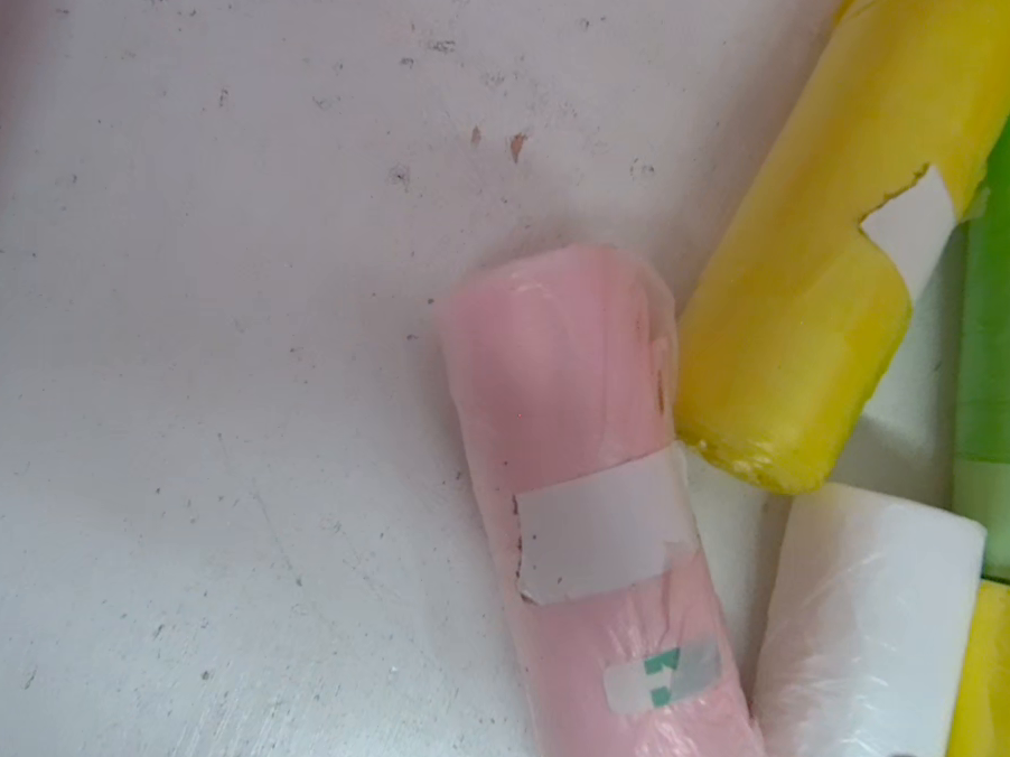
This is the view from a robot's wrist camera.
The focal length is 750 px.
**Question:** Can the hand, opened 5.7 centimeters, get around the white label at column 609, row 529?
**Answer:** yes

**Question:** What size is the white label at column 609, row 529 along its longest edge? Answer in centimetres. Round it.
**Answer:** approx. 4 centimeters

